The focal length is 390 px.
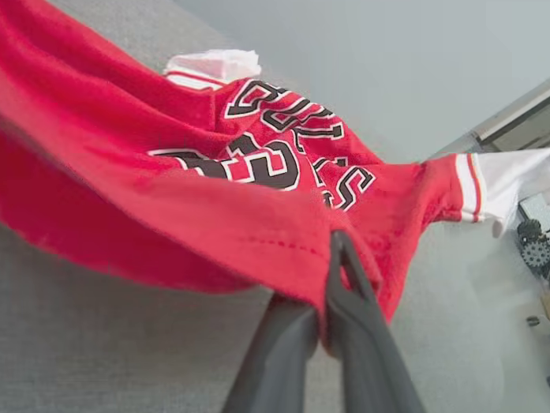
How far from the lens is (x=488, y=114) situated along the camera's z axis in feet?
3.800

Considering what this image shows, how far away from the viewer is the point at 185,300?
0.236 m

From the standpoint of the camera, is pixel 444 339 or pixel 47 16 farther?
pixel 444 339

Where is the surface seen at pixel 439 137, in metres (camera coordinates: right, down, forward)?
(0.529, -0.222, 1.211)

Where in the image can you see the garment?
(121,173)

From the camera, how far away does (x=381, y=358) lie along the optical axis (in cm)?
6.7

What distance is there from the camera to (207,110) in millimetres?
267

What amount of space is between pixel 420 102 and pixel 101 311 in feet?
3.459

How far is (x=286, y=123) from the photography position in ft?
1.013

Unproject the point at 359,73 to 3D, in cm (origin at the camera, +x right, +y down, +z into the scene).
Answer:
(20.7, -32.4, 94.0)

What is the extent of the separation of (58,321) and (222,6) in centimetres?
70.7

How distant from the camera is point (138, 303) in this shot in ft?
0.710

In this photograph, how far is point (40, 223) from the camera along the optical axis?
18.6cm

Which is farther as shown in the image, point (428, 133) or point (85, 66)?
point (428, 133)

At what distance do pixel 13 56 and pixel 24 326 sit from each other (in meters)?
0.141

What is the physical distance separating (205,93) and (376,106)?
86.9cm

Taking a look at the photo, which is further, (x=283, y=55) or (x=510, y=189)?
(x=283, y=55)

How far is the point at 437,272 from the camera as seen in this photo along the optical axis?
1.789ft
